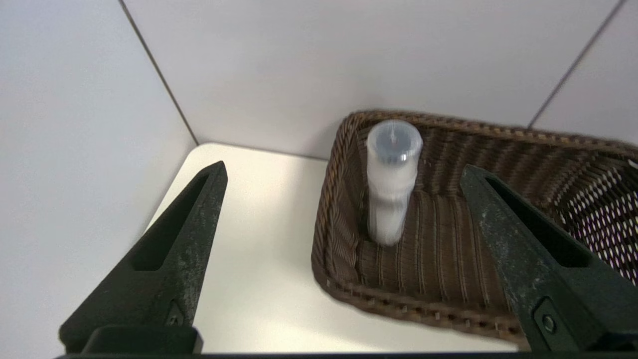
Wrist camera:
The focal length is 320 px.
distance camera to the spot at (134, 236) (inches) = 15
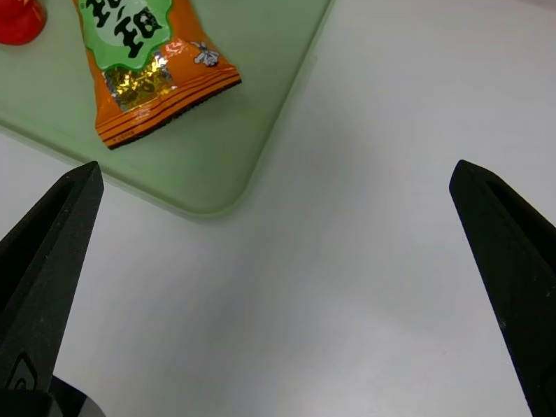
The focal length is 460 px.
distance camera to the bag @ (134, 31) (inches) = 11
